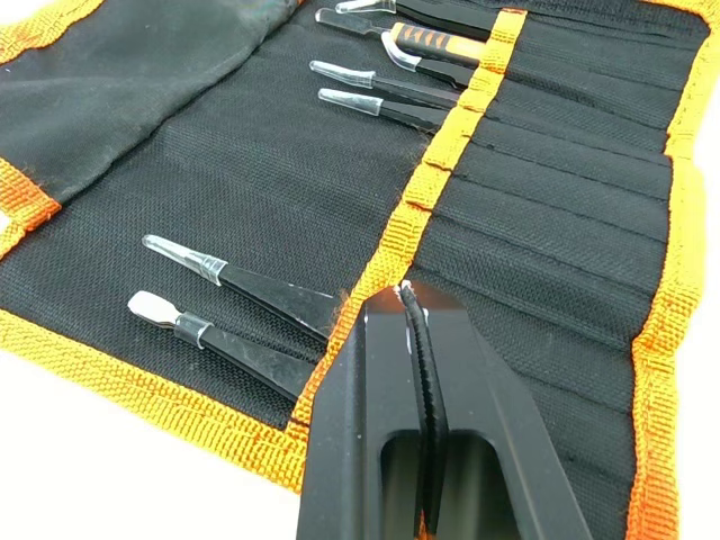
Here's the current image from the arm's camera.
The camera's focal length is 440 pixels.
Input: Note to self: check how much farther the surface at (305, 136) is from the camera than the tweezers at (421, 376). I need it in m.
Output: 0.077
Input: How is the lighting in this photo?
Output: It is very bright, with the surface around the edges washed out to white.
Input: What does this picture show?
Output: A dark gripper reaches over an open black fabric tool roll with yellow-orange trim, which holds several tweezers with clear tip covers and a few other tools in its pockets.
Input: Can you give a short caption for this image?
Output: Gripper above an open tweezer roll
